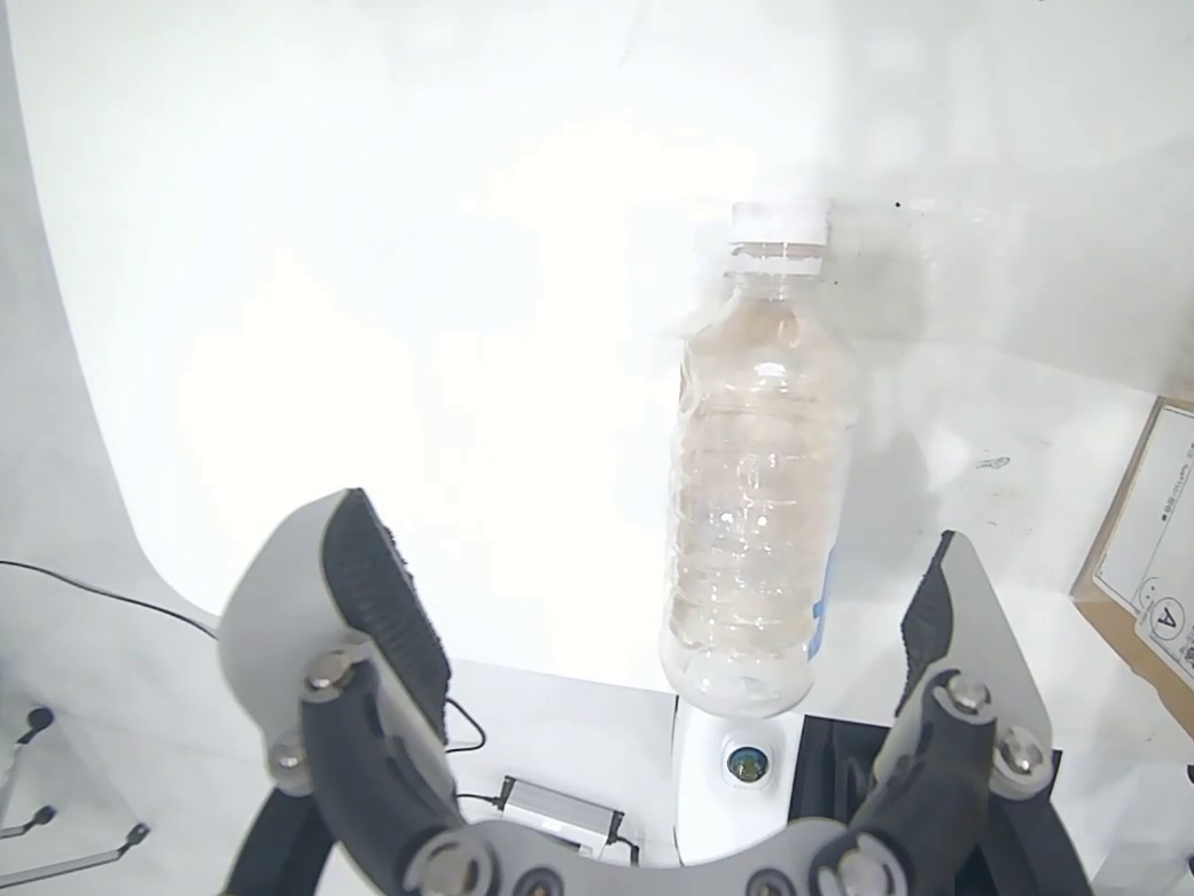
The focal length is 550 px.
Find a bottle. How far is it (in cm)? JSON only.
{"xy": [767, 383], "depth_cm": 16.5}
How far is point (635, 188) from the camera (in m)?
0.195
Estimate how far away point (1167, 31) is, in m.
0.153
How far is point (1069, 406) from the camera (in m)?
0.206
